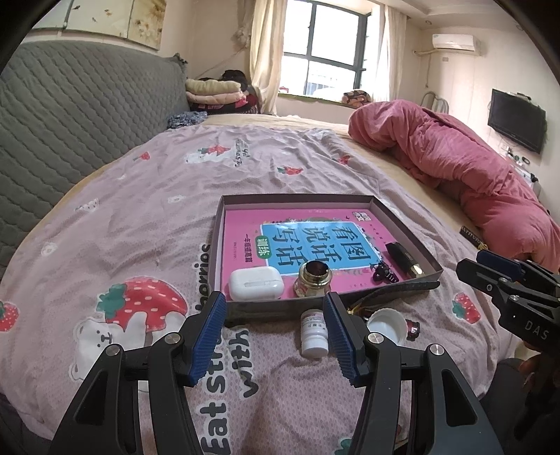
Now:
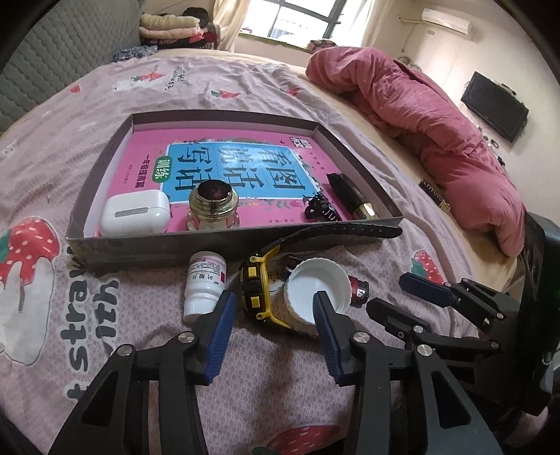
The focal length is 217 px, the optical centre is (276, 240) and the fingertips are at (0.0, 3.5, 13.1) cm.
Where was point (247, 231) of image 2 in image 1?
[339, 295]
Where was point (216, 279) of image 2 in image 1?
[323, 326]
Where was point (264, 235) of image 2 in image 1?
[349, 296]
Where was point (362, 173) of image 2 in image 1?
[411, 238]
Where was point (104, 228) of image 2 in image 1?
[236, 294]
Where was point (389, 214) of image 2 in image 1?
[432, 269]
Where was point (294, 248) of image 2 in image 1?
[368, 303]
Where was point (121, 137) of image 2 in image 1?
[220, 217]
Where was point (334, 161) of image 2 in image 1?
[389, 230]
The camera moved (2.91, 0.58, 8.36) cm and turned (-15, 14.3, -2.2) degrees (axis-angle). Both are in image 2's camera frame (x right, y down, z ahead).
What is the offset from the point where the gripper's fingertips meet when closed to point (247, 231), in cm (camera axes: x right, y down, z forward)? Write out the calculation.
Match in image 1: (339, 295)
Lens distortion: too large to triangulate
Depth ≈ 13.8 cm
Right of the camera = (x − centre x) × depth / focal length = (247 − 276) × 13.8 / 217 = -1.8 cm
Down from the camera = (y − centre y) × depth / focal length = (231 − 240) × 13.8 / 217 = -0.6 cm
Offset = (right, down, depth) − fingertips = (-1.8, -0.6, 13.8) − (0.0, 3.5, 13.1) = (-1.8, -4.1, 0.7) cm
Between the fingers? no
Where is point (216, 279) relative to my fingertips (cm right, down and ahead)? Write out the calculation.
Match in image 1: (323, 326)
Lens distortion: too large to triangulate
Depth ≈ 13.2 cm
Right of the camera ≈ -3.8 cm
Down from the camera ≈ 2.5 cm
Offset = (right, down, depth) − fingertips = (-3.8, 2.5, 13.2) − (0.0, 3.5, 13.1) = (-3.8, -1.0, 0.1) cm
Between the fingers? maybe
